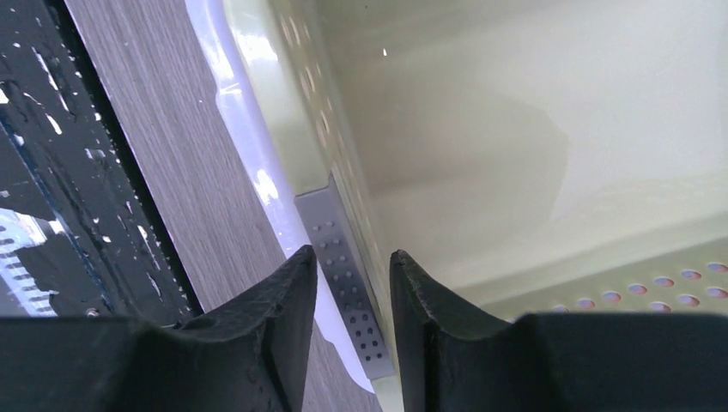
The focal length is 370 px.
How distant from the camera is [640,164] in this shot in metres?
0.257

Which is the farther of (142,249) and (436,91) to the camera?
(142,249)

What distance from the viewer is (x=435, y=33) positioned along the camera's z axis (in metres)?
0.224

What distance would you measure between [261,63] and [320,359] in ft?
0.998

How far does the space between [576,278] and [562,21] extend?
0.587 ft

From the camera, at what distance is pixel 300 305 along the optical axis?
107 millimetres

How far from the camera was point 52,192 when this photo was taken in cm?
26.4

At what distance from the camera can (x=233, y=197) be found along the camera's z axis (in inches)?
10.96

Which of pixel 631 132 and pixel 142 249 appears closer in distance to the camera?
pixel 631 132

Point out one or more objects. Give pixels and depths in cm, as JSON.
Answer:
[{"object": "green basket", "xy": [481, 129], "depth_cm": 24.3}]

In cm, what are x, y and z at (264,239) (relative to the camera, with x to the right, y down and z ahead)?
(-7.5, 2.3, 29.5)

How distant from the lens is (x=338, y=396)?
0.379 metres

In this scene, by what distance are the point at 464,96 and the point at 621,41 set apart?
104 mm

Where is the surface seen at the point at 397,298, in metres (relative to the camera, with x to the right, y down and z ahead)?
(0.012, 0.027, 0.115)

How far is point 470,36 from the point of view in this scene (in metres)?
0.224

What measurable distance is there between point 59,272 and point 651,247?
45.5 cm

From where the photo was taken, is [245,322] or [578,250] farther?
[578,250]

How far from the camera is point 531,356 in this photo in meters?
0.035
